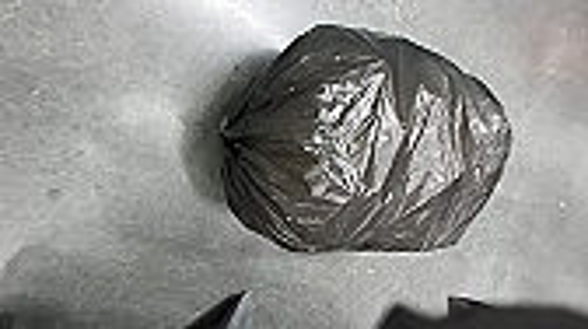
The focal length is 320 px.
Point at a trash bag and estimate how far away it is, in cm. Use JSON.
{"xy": [369, 145], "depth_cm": 30.7}
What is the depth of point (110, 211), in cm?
39.6
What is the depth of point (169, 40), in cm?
40.2
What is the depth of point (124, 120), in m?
0.389
